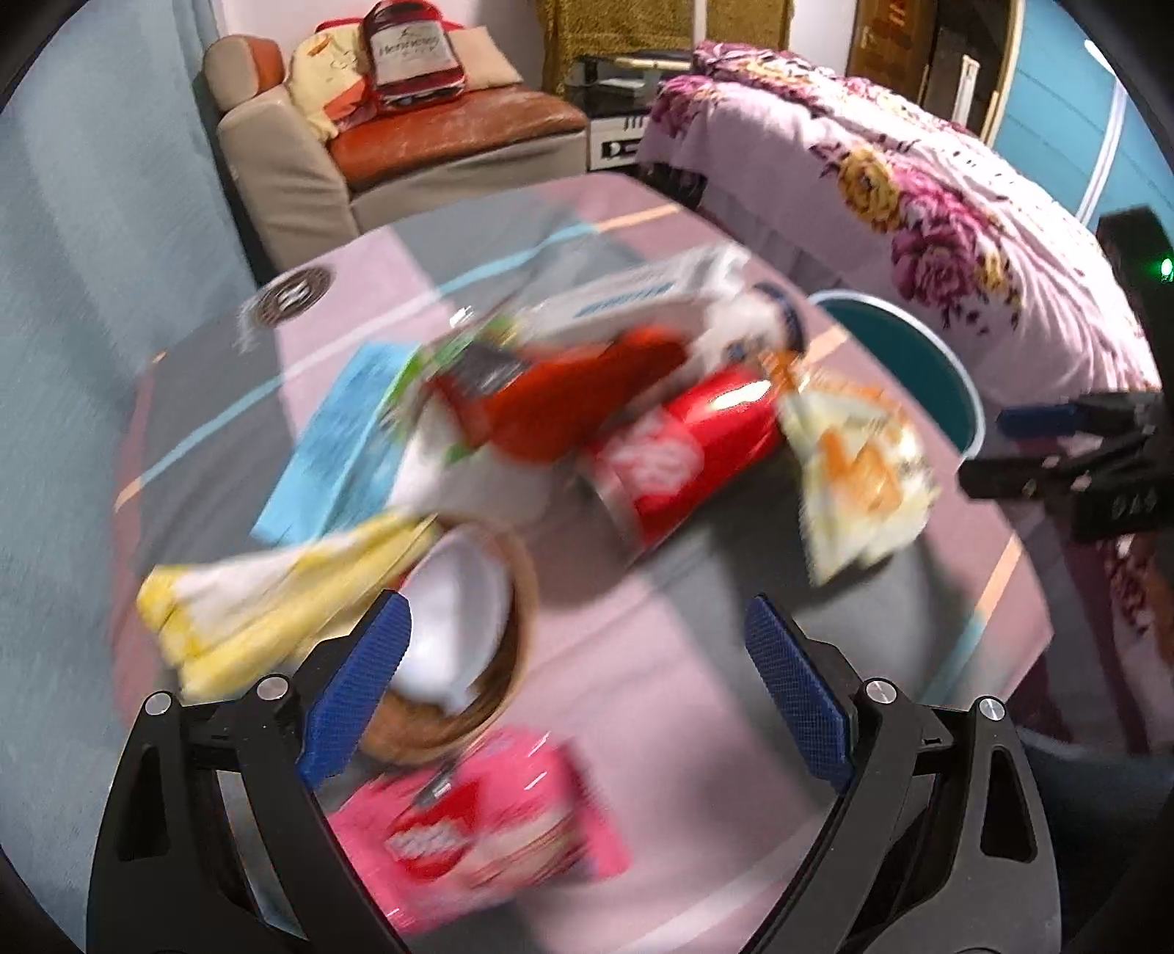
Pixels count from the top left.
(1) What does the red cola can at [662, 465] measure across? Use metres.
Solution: 0.041 metres.
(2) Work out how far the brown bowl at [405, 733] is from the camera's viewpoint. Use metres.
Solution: 0.143 metres.
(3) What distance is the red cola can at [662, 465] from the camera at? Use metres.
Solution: 0.170 metres.
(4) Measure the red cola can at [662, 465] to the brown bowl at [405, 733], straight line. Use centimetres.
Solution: 14.4 centimetres.
